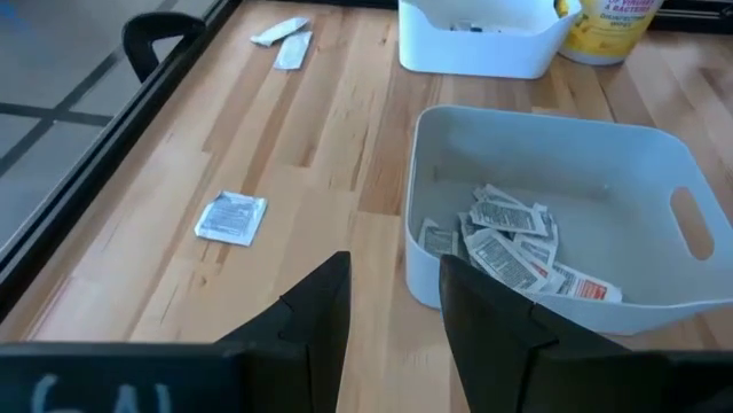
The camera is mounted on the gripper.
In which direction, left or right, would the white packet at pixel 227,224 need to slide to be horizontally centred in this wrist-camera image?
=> right
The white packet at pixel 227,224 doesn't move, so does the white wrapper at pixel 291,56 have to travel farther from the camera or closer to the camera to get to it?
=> closer
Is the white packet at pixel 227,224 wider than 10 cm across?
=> no
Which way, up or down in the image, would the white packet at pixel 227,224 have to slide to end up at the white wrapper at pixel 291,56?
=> up
